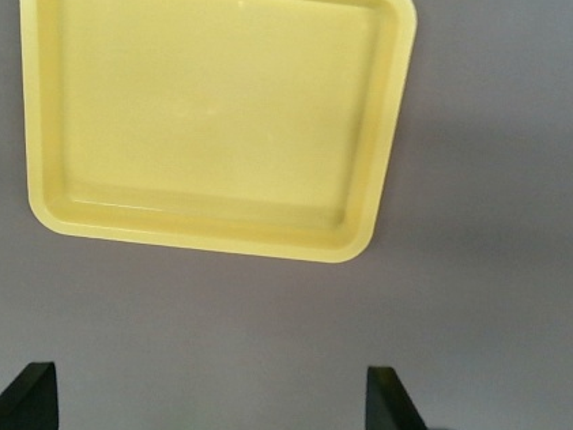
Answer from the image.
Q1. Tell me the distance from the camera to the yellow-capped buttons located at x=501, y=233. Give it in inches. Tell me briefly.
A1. I can't see the yellow-capped buttons here.

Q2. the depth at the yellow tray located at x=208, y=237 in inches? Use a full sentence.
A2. The estimated depth of the yellow tray located at x=208, y=237 from the camera is 20.4 in.

